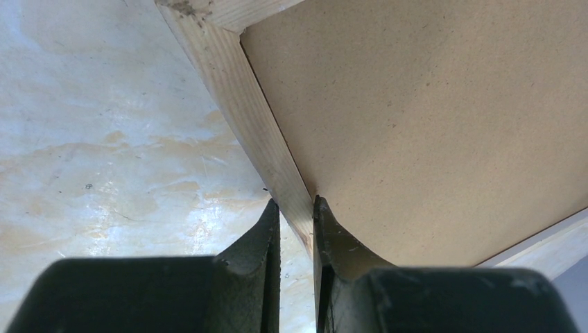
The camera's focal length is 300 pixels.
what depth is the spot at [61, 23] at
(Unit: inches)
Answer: About 3in.
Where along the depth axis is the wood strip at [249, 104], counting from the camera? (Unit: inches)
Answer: 5in.
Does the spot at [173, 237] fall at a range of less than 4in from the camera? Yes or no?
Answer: no
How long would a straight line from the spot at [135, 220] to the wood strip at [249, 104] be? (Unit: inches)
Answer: About 3in.
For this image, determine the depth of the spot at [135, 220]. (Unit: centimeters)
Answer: Estimated at 14cm.
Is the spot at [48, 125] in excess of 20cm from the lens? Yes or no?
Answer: no
